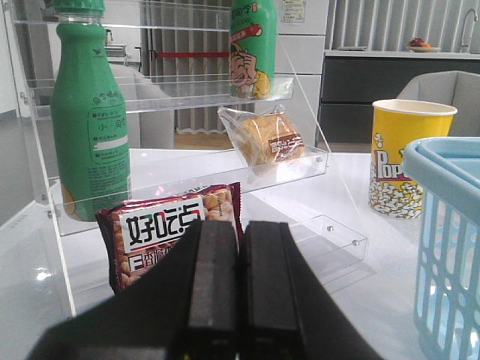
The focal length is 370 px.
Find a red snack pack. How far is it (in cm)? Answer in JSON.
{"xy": [140, 230], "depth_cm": 32.7}
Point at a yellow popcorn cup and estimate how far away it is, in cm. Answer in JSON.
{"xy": [402, 121], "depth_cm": 54.6}
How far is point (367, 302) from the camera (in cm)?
41.0
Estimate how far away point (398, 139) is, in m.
0.56
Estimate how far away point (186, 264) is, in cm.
8.8
